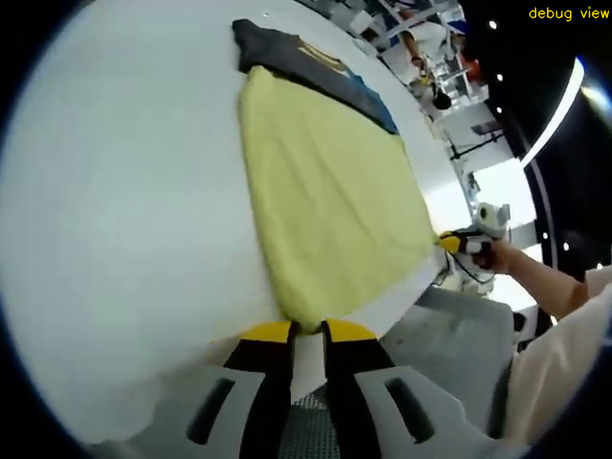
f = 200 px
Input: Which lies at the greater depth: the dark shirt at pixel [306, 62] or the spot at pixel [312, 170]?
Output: the dark shirt at pixel [306, 62]
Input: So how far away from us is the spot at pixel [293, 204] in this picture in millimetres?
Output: about 145 mm
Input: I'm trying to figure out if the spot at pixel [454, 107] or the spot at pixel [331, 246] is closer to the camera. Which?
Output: the spot at pixel [331, 246]
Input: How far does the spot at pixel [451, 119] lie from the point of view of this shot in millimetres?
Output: about 3502 mm
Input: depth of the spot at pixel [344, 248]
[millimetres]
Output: about 170 mm
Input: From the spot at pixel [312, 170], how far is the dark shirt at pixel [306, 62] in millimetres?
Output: about 198 mm
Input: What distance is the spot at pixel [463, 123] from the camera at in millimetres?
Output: about 3343 mm
